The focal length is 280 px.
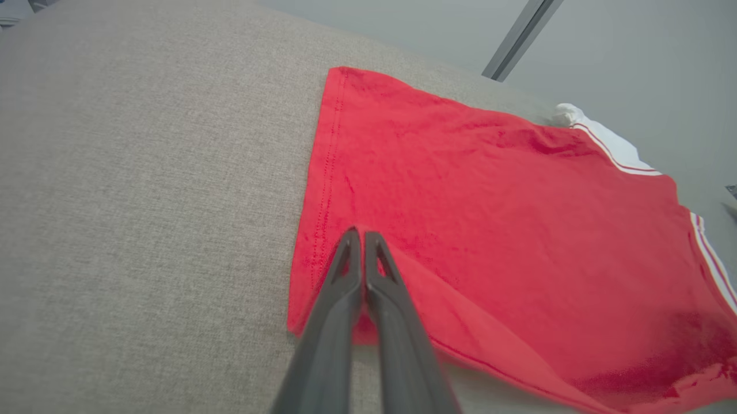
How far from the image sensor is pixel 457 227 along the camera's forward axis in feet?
0.695

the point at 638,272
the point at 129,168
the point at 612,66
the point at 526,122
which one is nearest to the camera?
the point at 129,168

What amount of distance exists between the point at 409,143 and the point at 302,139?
0.088 m

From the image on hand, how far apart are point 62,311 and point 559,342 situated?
28.5 centimetres

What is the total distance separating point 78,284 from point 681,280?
45.4 centimetres

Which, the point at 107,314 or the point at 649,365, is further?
the point at 649,365

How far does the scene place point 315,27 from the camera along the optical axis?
1.089 feet

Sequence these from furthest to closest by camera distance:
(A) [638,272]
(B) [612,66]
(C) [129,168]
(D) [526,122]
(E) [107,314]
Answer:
(B) [612,66]
(D) [526,122]
(A) [638,272]
(C) [129,168]
(E) [107,314]

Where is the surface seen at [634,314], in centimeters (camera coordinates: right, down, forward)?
(20.8, 7.4, 21.1)

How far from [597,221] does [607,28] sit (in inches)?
23.16

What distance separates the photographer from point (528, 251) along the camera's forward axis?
0.218 metres

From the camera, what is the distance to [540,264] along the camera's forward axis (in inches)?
8.47

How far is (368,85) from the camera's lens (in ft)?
0.852

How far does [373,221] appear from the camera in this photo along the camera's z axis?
0.625 ft

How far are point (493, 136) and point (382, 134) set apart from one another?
0.384 ft

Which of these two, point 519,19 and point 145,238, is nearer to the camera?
point 145,238

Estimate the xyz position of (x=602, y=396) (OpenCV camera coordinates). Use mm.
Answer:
(154, 116, 176)

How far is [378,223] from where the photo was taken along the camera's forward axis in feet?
0.626

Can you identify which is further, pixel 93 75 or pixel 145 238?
pixel 93 75

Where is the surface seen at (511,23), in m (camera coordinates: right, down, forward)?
(0.301, -0.415, 0.574)

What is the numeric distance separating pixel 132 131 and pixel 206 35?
142mm

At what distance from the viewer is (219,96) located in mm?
218

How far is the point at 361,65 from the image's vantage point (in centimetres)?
30.0
